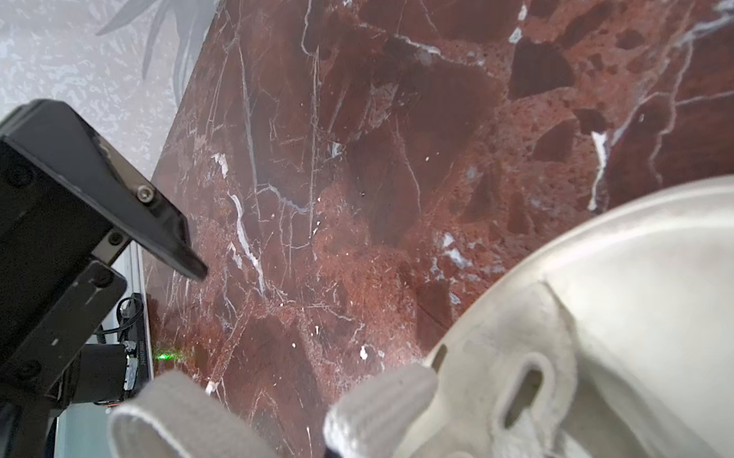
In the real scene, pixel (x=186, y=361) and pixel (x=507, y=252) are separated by 33 cm, point to point.
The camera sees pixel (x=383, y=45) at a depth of 24 cm.
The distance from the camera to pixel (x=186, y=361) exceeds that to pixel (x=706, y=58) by 24 cm.
